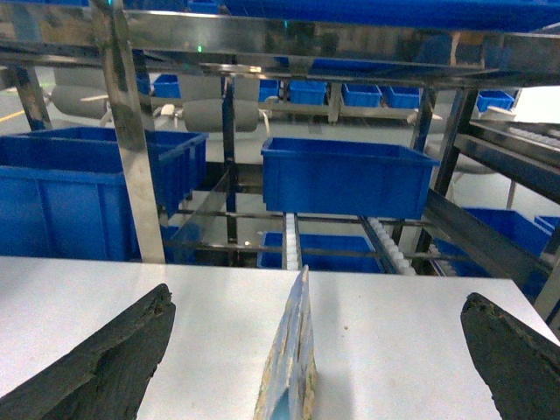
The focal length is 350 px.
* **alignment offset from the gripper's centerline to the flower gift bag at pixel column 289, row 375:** 1 centimeter to the left, 13 centimeters down.
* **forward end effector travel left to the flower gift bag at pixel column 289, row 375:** 7 centimeters.
